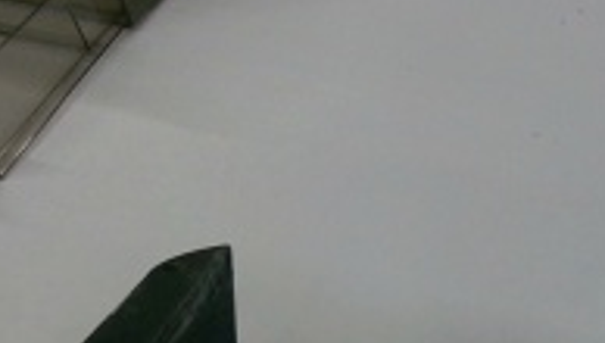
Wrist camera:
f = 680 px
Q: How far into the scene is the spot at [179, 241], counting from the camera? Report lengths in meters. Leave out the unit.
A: 0.211
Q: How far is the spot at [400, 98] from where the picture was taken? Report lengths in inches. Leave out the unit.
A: 9.6
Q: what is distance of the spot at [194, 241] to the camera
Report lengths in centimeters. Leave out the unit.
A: 21.0
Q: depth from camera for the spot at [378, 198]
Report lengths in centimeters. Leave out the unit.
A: 21.3
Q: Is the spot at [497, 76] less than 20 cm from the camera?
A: No.
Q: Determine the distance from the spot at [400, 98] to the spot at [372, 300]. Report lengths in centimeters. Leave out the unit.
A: 8.5
